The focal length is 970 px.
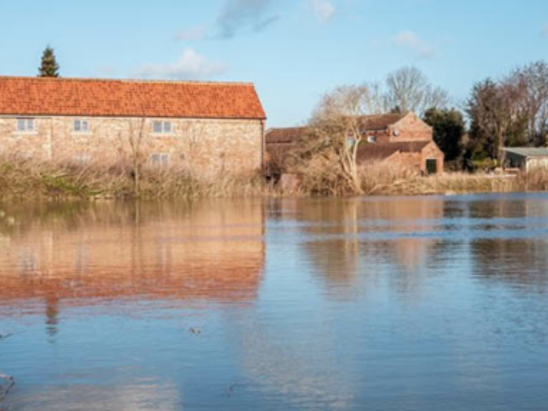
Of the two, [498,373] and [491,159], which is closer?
[498,373]

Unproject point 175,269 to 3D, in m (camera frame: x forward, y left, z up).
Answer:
(18.14, 1.84, -1.20)

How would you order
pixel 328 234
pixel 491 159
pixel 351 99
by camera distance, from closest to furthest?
pixel 328 234 → pixel 351 99 → pixel 491 159

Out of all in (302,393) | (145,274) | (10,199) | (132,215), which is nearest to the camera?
(302,393)

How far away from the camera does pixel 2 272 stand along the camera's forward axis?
17760mm

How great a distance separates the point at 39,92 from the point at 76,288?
42.3 metres

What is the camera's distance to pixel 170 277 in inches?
674

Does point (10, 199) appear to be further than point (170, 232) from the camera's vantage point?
Yes

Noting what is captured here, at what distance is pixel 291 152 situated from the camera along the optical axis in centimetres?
5675

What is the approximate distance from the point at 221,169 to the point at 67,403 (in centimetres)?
4842

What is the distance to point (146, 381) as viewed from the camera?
951 cm

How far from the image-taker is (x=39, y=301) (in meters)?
14.5

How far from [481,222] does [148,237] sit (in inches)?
432

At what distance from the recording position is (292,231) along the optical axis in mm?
27746

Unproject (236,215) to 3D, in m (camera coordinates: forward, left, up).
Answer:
(35.94, 1.37, -0.37)

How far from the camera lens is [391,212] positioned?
3700 cm

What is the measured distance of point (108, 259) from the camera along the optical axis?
791 inches

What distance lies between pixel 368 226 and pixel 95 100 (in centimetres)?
3124

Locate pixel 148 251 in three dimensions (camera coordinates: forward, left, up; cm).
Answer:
(2178, 281, -102)

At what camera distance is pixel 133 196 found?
163 ft

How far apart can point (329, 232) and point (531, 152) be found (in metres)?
41.9

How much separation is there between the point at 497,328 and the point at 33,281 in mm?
8399

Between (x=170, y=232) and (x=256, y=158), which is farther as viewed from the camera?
(x=256, y=158)
